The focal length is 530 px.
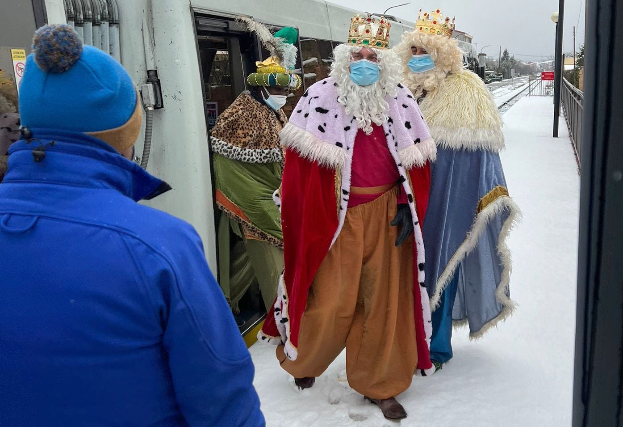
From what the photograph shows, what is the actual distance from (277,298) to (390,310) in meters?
0.63

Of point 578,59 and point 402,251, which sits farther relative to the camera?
point 578,59

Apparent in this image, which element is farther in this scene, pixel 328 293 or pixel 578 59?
pixel 578 59

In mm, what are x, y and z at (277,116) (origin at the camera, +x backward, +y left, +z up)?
(-3600, 232, 650)

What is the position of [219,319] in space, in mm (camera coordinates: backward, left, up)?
(-1094, 188, -216)

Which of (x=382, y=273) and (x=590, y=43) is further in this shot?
(x=382, y=273)

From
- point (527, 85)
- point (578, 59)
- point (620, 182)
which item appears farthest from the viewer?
point (527, 85)

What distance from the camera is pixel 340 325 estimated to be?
9.26ft

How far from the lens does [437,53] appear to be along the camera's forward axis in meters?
3.12

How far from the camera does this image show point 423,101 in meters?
3.18

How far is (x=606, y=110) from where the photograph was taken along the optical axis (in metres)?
0.67

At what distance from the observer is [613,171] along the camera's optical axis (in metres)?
0.67

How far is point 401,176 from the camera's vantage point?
2.74m

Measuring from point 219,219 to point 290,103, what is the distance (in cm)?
139

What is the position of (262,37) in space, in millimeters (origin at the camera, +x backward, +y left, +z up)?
(-3580, 329, 1176)

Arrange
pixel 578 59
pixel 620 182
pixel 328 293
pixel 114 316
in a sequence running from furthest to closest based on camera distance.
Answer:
pixel 578 59 → pixel 328 293 → pixel 114 316 → pixel 620 182

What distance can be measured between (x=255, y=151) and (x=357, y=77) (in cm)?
87

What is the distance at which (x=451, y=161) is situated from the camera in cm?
302

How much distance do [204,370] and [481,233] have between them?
2.30 metres

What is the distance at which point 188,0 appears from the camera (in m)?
3.02

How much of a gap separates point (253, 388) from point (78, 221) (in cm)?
52

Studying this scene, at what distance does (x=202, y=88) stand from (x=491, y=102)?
1.68 meters

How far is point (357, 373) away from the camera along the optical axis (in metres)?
2.82
